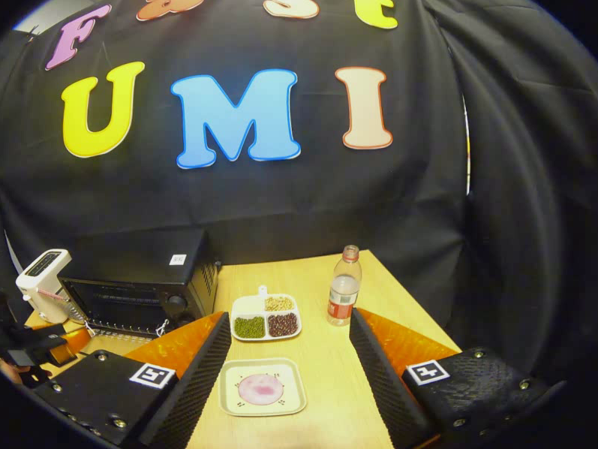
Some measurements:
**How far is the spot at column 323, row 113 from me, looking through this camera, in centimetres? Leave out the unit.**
61

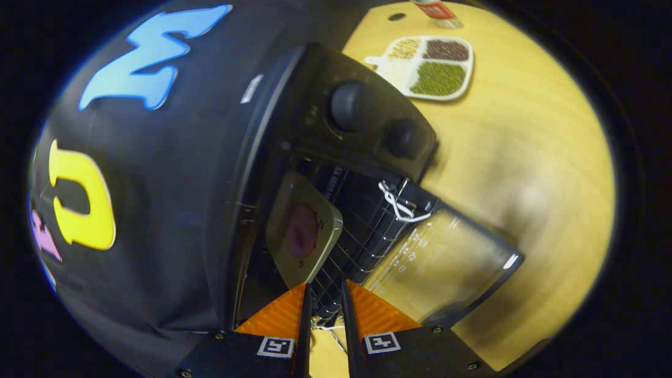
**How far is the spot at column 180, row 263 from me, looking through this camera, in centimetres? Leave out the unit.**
34

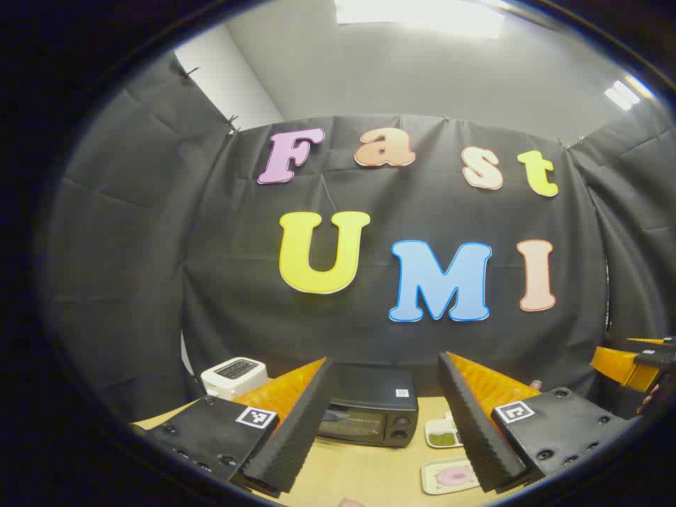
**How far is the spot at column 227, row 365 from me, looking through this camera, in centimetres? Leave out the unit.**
58

